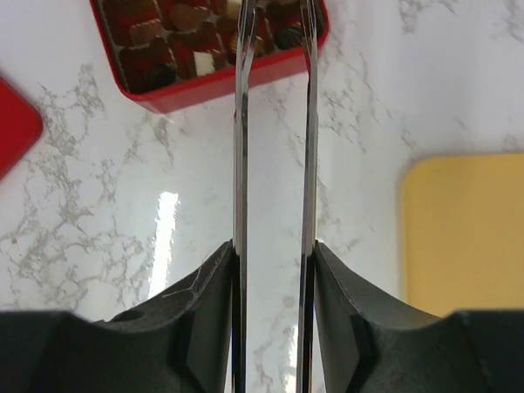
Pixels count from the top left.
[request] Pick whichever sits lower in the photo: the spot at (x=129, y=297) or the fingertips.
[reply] the spot at (x=129, y=297)
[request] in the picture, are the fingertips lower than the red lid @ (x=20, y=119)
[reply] yes
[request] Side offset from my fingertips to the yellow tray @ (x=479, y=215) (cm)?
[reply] 20.8 cm right
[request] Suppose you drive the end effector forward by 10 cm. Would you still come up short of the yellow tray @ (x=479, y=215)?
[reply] yes
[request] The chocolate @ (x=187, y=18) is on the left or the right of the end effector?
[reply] left
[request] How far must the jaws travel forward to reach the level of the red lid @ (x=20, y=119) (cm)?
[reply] 19.2 cm
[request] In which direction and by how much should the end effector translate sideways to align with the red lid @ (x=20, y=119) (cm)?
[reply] 24.4 cm left
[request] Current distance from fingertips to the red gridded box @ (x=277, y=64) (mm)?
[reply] 195 mm
